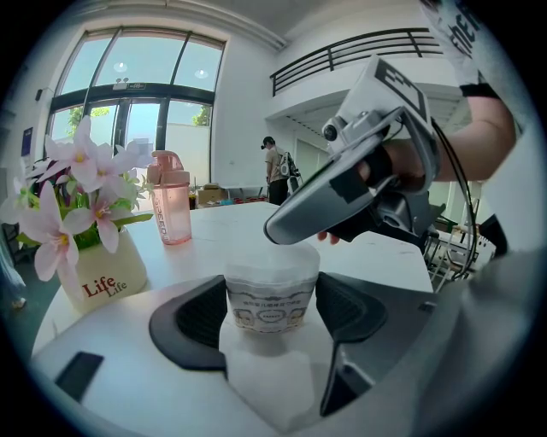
estimated 3D distance, the point at 302,160 to the cotton swab container at pixel 269,295 (centimetres) = 430.3
nearest pick (the point at 302,160, the cotton swab container at pixel 269,295) = cotton swab container at pixel 269,295
range the point at 371,154 to the point at 249,220 (centimetres) = 36.7
real distance the point at 197,126 to the point at 316,214 (centimetres) = 300.3
